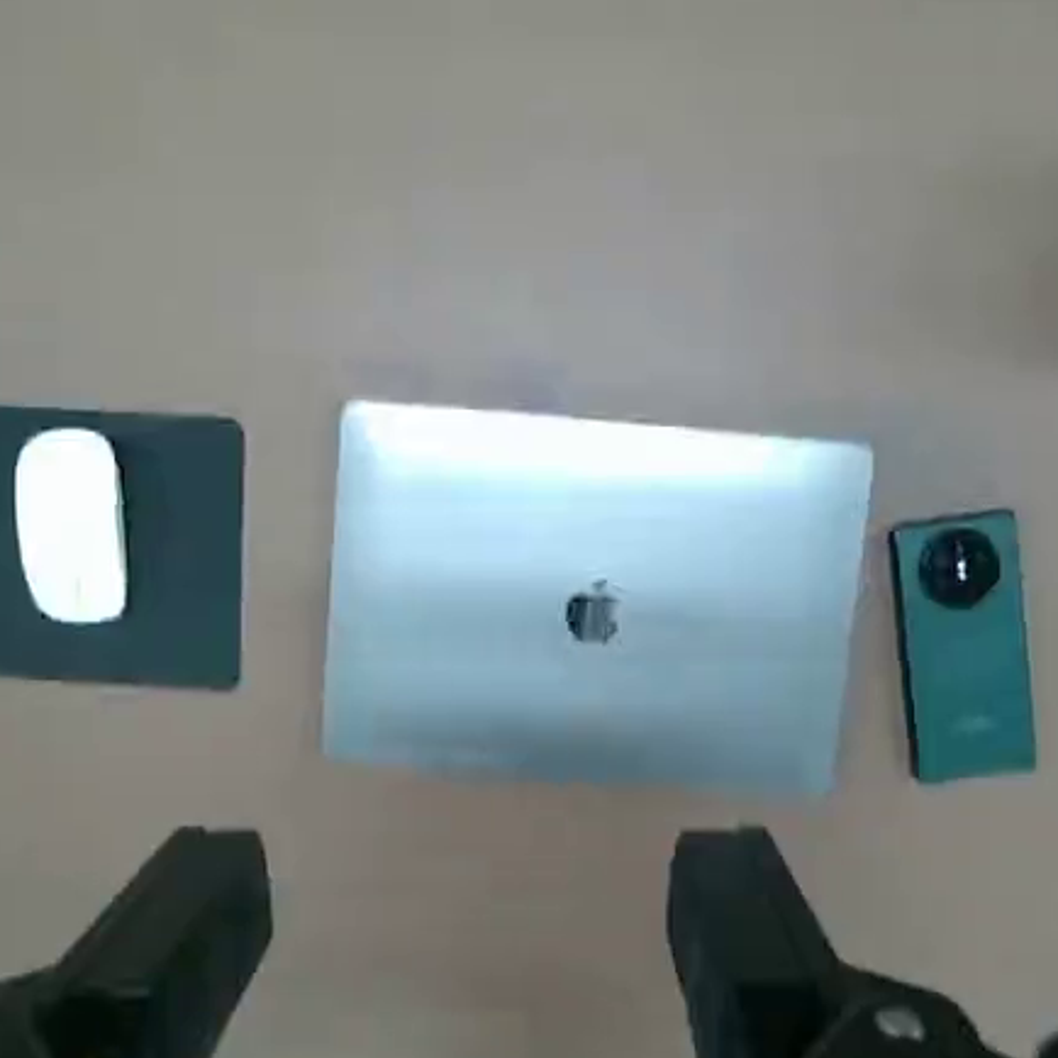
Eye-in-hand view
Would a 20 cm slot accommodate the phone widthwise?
yep
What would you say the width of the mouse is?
approx. 6.0 cm
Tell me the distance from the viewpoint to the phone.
approx. 53.4 cm
